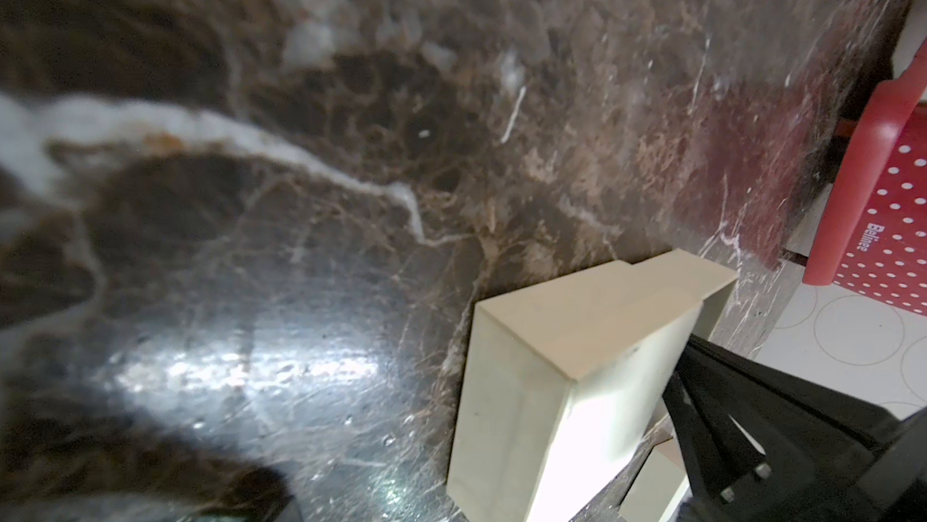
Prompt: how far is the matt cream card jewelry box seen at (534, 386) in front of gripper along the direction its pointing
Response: 1.8 cm

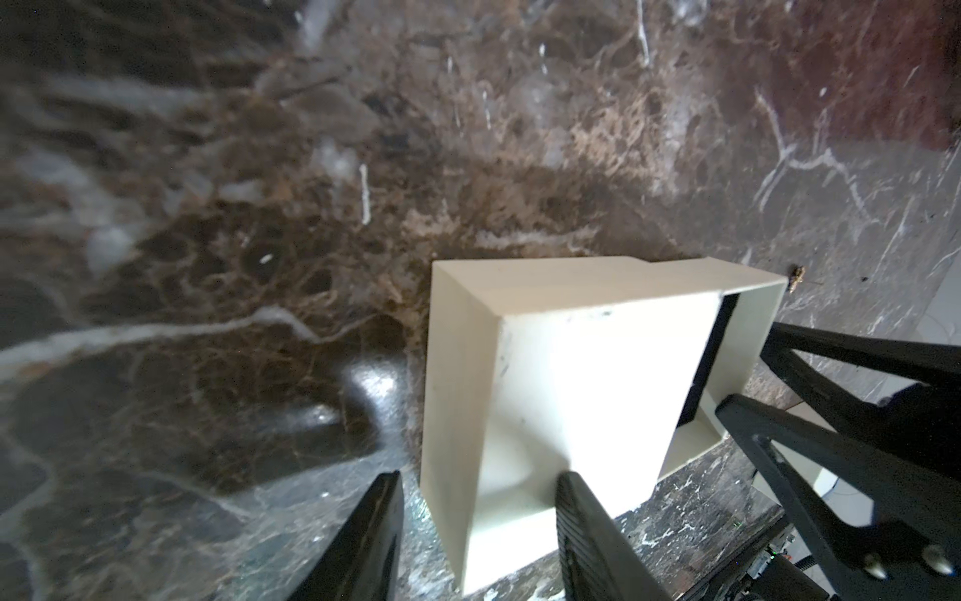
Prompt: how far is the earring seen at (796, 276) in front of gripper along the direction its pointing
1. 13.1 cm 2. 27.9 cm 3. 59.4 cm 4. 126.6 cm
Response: 1

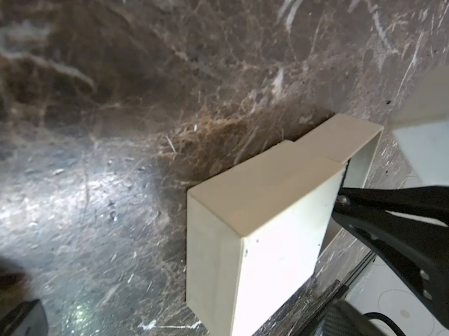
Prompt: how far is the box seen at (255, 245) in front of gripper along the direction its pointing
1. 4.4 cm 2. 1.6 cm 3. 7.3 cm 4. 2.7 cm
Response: 4

